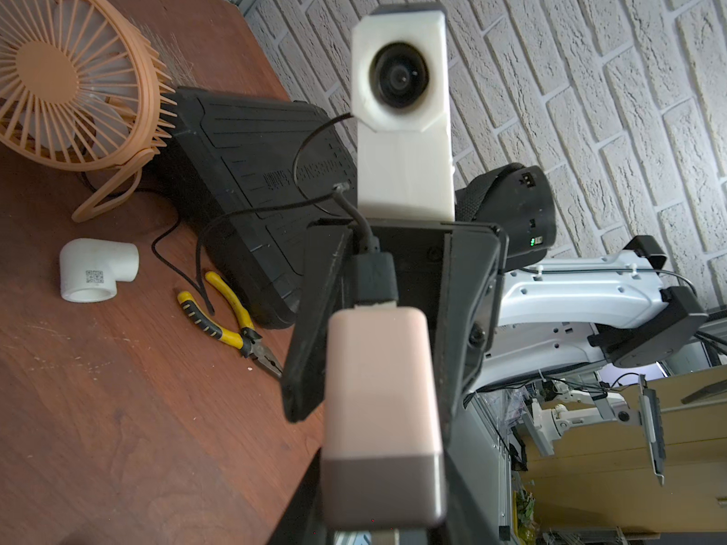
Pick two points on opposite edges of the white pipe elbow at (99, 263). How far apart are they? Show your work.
True size ≈ 4.9 cm
Edges: (99, 239), (99, 301)
Size in pixels = 301 − 239 = 62 px
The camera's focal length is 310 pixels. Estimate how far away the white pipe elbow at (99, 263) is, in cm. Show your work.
Depth = focal length × true size ÷ size in pixels = 310 × 4.9 ÷ 62 = 24.5 cm
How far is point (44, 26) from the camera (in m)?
0.214
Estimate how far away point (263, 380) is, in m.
0.367
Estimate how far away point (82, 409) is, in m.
0.235
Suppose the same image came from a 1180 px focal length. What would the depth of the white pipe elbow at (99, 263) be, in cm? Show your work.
Depth = focal length × true size ÷ size in pixels = 1180 × 4.9 ÷ 62 = 93.3 cm
